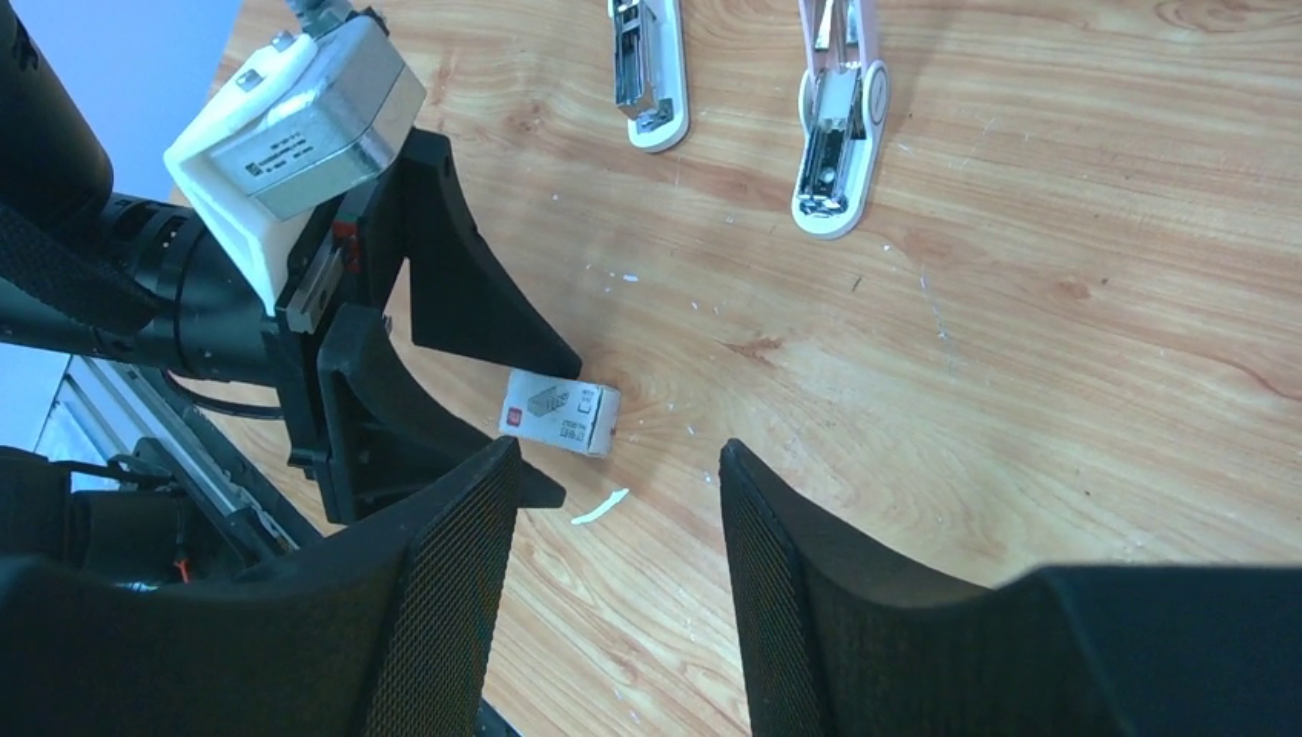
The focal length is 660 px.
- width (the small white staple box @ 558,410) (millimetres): 30
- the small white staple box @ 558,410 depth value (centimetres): 30.0
